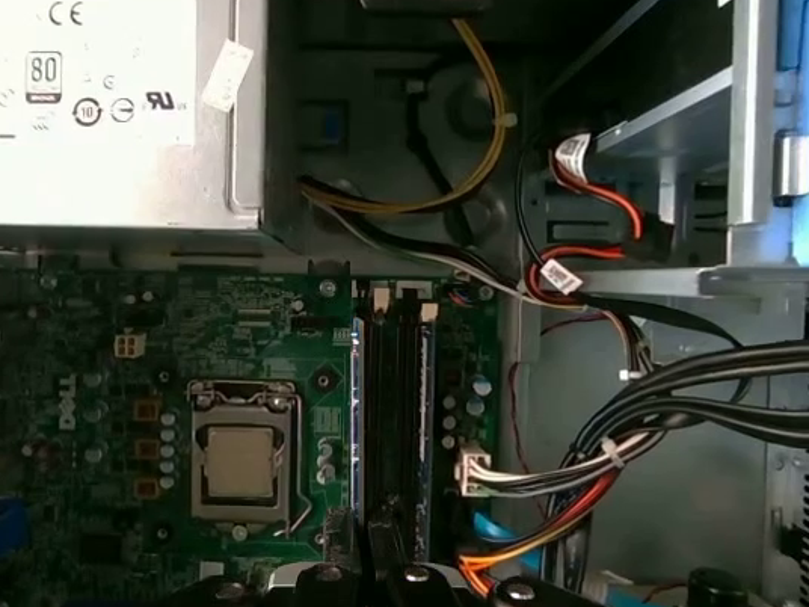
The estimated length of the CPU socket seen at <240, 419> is 6.6 cm.
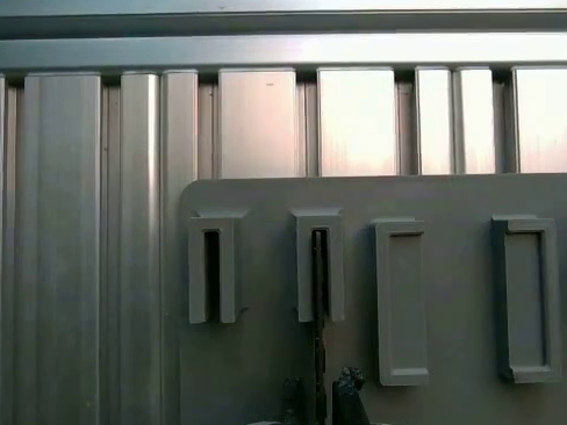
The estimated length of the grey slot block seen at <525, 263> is 5.9 cm.
